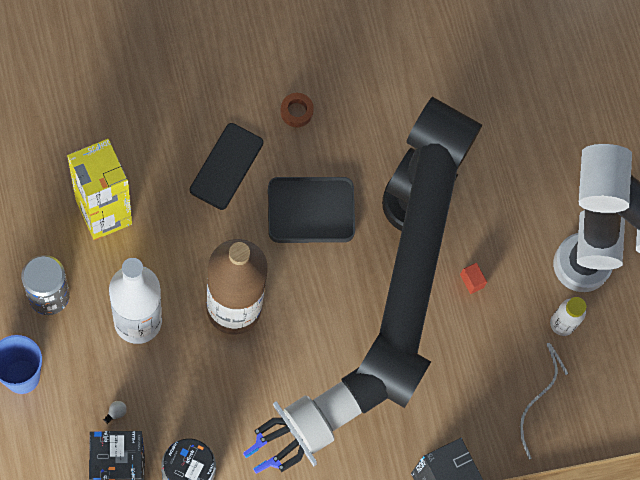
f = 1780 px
From this vantage point, how far off is the bottle near (136, 302), in metres? Roughly is fine.

Somewhere near 2.6 meters.

Please compute the straight-line distance between the tray near (311, 210) and the box near (116, 455). In metres, please. Roughly is fine.

Looks like 0.6 meters.

The tray near (311, 210) — depth, in metres? Roughly is fine.

Roughly 2.9 meters.

I need the actual distance from the phone near (226, 166) to the bottle near (136, 302), not the on-screen one. In metres, please. Roughly is fine.

They're about 0.4 meters apart.

